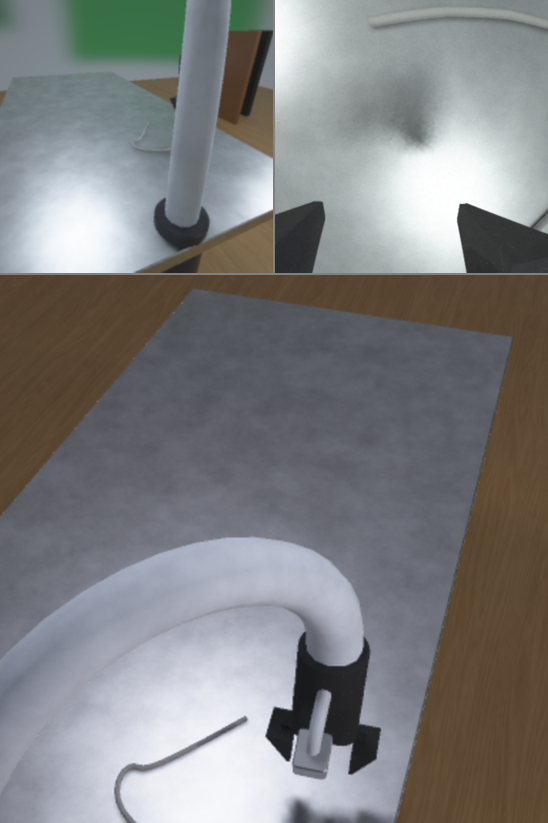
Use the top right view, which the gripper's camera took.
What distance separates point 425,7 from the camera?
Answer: About 13.0cm.
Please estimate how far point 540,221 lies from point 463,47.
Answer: Best guess: 14.9cm.
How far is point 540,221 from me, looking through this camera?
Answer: 16.7cm.
